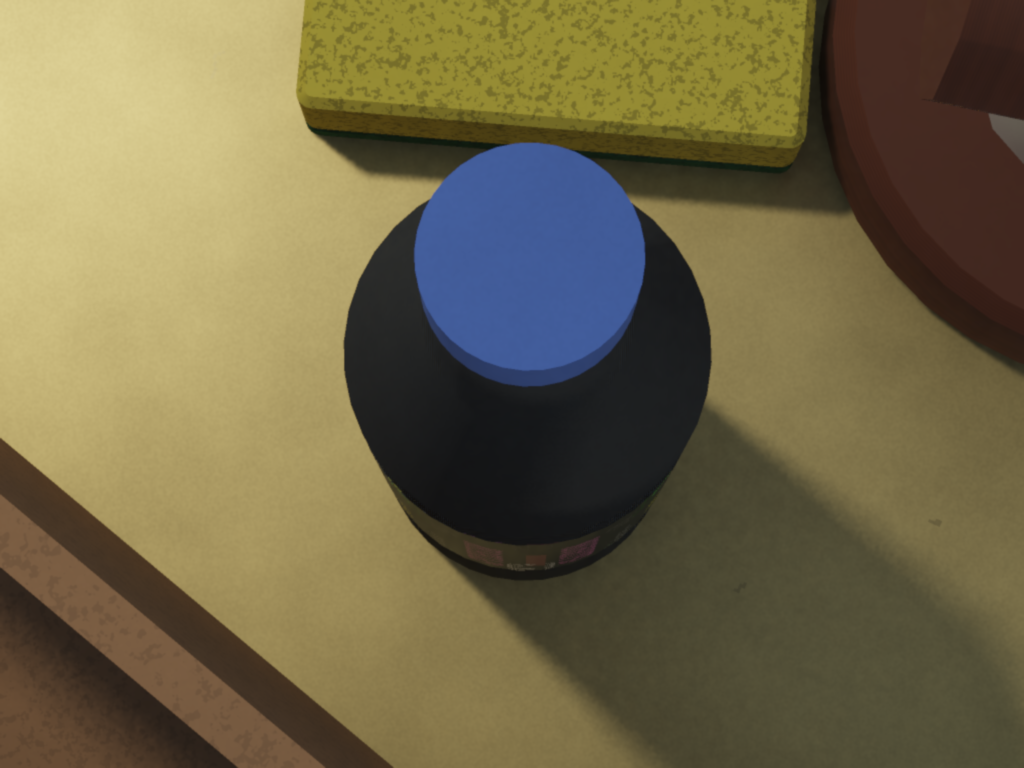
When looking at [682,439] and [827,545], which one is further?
[827,545]

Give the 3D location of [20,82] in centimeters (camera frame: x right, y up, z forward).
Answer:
(-10.6, 6.5, 60.4)

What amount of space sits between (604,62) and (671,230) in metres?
0.044

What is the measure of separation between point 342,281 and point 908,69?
0.127m

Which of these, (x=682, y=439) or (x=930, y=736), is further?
(x=930, y=736)

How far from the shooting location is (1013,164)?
0.566 meters

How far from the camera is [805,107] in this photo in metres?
0.574

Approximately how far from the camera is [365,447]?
59.4cm

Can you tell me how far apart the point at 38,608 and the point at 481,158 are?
9.92 inches

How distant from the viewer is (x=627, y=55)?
1.884 feet

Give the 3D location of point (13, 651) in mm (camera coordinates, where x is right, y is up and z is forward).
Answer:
(-104, -56, 586)

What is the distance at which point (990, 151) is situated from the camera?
22.28 inches

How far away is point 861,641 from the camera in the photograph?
0.589 meters

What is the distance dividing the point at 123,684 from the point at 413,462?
0.163 meters

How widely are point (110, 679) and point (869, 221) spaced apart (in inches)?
7.27

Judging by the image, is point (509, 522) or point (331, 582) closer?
point (509, 522)

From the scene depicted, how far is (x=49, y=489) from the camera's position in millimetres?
551

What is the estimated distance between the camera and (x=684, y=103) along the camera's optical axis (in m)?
0.573

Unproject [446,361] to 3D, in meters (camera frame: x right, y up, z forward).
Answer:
(-0.009, 0.003, 0.397)

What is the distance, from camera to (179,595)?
0.559 metres

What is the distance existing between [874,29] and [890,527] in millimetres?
105
